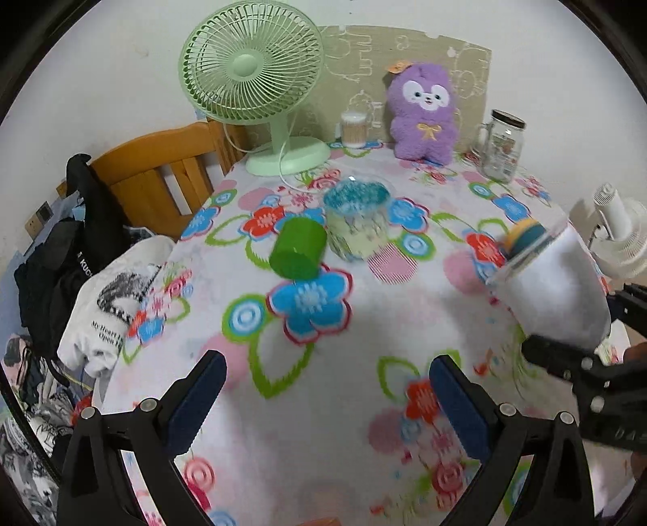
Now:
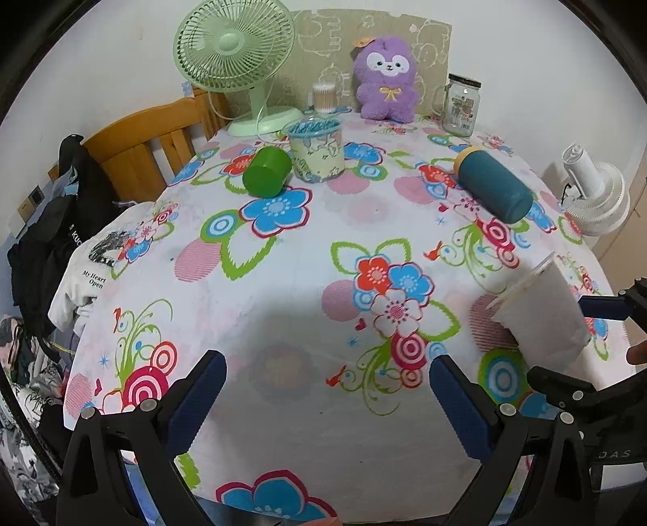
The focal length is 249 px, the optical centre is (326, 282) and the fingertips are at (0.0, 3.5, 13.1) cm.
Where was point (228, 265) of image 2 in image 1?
[260, 378]
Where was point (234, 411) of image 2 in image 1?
out of view
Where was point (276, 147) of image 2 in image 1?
[308, 214]
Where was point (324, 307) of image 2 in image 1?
[370, 440]
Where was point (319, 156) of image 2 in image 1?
[362, 237]
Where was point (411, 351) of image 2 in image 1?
[449, 477]
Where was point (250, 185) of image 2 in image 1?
[278, 267]
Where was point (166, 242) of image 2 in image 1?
[182, 330]
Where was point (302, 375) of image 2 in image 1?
[347, 506]
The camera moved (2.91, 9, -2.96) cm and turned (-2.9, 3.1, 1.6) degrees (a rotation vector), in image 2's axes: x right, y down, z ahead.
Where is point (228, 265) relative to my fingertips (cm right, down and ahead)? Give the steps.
In image 1: (260, 378)
Lens distortion: too large to triangulate
Depth ≈ 22.5 cm
Right of the camera ≈ -9.4 cm
Down from the camera ≈ -1.6 cm
Offset = (right, down, depth) − fingertips = (-9.4, -1.6, 22.5) − (0.0, 3.5, 13.1) = (-9.4, -5.1, 9.4) cm
If I closed now, would that point be between the fingertips? no
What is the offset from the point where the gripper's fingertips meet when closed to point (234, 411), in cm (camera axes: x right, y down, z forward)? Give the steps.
In image 1: out of view, so can't triangulate
Depth ≈ 14.8 cm
Right of the camera ≈ -6.4 cm
Down from the camera ≈ 9.0 cm
Offset = (right, down, depth) − fingertips = (-6.4, 9.0, 14.8) − (0.0, 3.5, 13.1) = (-6.4, 5.5, 1.7) cm
If I closed now, would that point be between the fingertips? no
